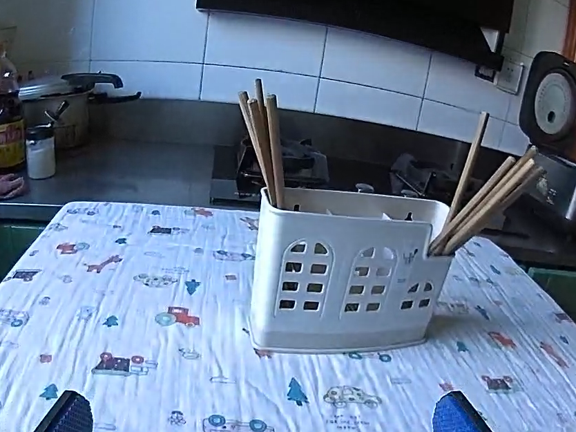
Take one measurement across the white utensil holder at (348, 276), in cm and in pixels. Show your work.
Real size ≈ 15.7 cm
Edge pixels: (346, 351), (358, 193)
Size in the image = √((358 − 346)² + (351 − 193)²) = 158 px
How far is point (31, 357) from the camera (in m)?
0.352
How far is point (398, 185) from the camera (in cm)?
103.5
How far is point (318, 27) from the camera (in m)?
1.036
